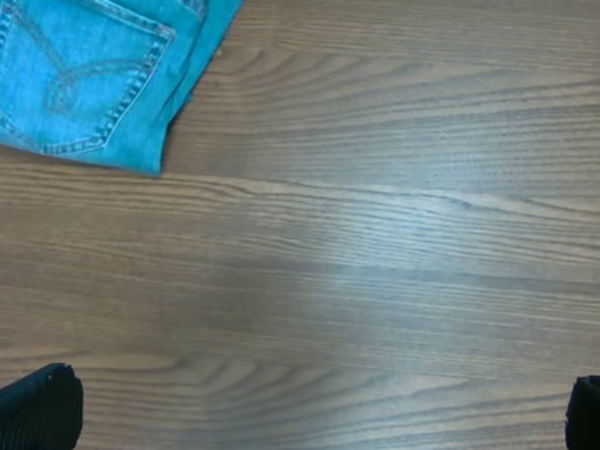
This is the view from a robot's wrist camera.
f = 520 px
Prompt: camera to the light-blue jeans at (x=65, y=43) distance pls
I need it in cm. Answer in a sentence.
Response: The distance from the camera to the light-blue jeans at (x=65, y=43) is 42.6 centimetres.

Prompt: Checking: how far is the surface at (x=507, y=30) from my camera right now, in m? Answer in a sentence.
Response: The surface at (x=507, y=30) appears at a camera distance of 0.467 metres.

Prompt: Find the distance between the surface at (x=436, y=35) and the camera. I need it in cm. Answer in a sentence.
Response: From the viewpoint of this photo, the surface at (x=436, y=35) is 47.0 centimetres away.

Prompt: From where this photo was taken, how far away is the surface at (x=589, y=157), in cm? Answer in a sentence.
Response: The surface at (x=589, y=157) appears at a camera distance of 45.4 centimetres.

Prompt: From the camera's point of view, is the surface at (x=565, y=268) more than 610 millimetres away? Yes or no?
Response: No

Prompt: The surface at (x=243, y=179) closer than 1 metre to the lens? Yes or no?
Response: Yes

